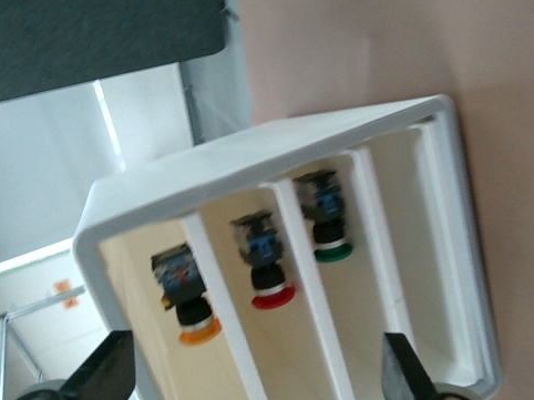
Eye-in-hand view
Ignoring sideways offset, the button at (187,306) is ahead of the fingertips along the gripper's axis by 17 centimeters.
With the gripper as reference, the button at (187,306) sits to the left.
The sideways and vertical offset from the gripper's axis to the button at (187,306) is 7 centimeters to the left and 4 centimeters down.
